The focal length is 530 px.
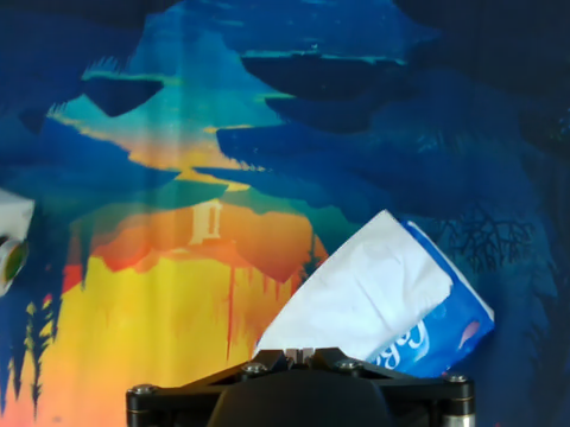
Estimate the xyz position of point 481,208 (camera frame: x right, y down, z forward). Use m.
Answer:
(0.144, -0.004, 0.388)

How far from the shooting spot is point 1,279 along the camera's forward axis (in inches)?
13.68

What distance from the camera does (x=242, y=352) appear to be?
40.0cm

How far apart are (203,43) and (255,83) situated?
45mm

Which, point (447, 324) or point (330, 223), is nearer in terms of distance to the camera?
point (447, 324)

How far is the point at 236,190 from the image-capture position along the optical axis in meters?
0.389

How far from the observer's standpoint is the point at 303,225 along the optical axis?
15.42 inches

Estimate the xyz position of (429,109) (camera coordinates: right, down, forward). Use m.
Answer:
(0.103, -0.074, 0.383)

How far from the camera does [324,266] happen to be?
35.7cm

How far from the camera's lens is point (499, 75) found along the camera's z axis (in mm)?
381

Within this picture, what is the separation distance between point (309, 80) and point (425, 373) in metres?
0.219

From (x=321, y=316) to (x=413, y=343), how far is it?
0.207 ft

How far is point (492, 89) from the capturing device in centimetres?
38.1

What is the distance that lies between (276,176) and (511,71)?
0.184m

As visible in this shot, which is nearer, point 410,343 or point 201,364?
point 410,343

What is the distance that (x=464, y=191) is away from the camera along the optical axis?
0.387 metres

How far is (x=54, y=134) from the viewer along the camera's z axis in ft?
1.269

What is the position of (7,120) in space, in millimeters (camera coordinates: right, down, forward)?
(-194, -65, 386)

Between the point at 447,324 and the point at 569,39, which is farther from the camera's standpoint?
the point at 569,39

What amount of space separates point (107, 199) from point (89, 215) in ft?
0.056

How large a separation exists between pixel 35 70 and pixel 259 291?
8.71 inches
